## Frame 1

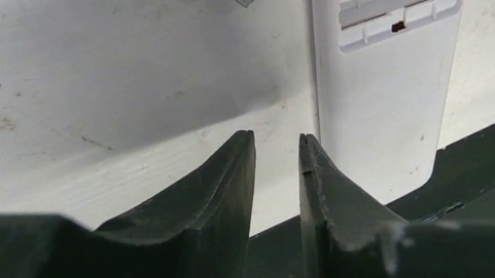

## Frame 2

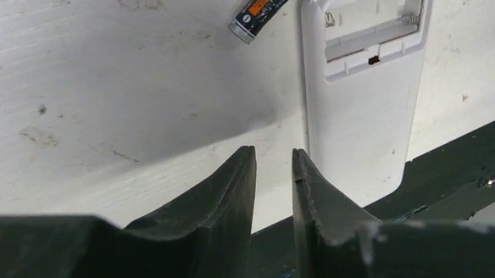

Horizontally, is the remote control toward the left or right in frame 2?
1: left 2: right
2
